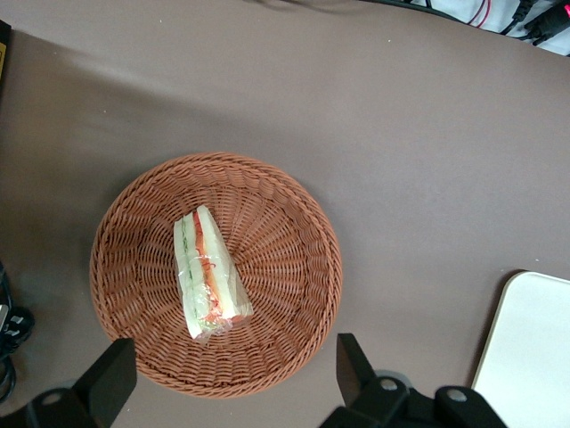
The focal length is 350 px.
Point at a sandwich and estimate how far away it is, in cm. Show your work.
Location: (207, 277)
Endpoints: (179, 283), (231, 260)
Apparent size = √((231 − 179)² + (283 − 260)²) = 57 px
Physical size ≈ 6.0 cm
Depth = focal length × physical size ÷ apparent size = 350 × 6.0 ÷ 57 = 36.8 cm
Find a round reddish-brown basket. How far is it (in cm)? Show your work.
Location: (277, 267)
Endpoints: (135, 180), (298, 369)
Apparent size = √((298 − 135)² + (369 − 180)²) = 250 px
Physical size ≈ 29.1 cm
Depth = focal length × physical size ÷ apparent size = 350 × 29.1 ÷ 250 = 40.7 cm
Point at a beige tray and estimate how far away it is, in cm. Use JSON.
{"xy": [534, 358], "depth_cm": 48.2}
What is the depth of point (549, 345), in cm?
48.2
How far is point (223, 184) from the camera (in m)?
0.432
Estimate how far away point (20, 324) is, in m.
0.426
